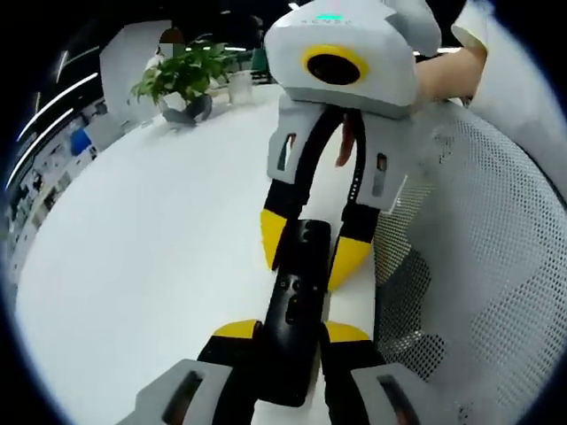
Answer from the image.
depth at the spot at x=218, y=192 = 244 mm
greater camera distance (the spot at x=247, y=124, the spot at x=159, y=347) = the spot at x=247, y=124
the spot at x=332, y=217–the spot at x=159, y=347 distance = 233 mm
lens-to-spot at x=332, y=217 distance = 215 mm
camera range to the spot at x=232, y=140 = 357 mm
dist the spot at x=247, y=124 to the spot at x=218, y=192 = 279 mm
estimated depth of the spot at x=334, y=318 = 144 mm
spatial distance the spot at x=334, y=318 to the spot at x=232, y=140 = 377 mm
